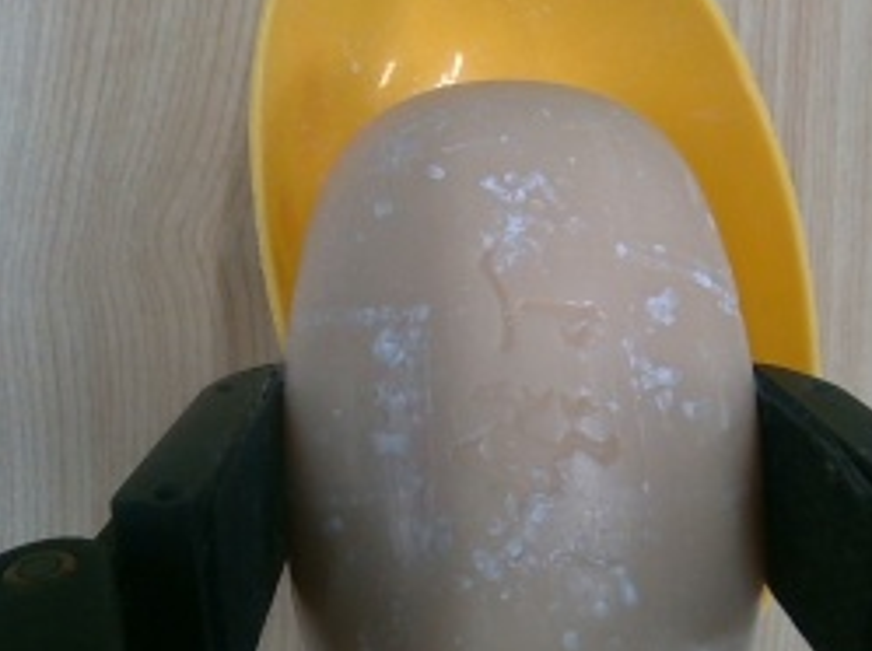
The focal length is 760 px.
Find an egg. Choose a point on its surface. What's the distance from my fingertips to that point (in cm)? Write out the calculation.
Where the fingertips would meet: at (514, 425), depth: about 11.2 cm
Egg: at (520, 379), depth: about 7.5 cm
Forward = object depth - fingertip depth = 7.5 - 11.2 = -3.7 cm
Right of the fingertips: about -0.2 cm
Down from the fingertips: about -0.7 cm
Distance = sqrt(forward^2 + right^2 + down^2) = sqrt((-3.7)^2 + (-0.2)^2 + (-0.7)^2) = 3.8 cm
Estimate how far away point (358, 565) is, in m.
0.077
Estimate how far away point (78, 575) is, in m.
0.064
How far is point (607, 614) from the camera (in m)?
0.074
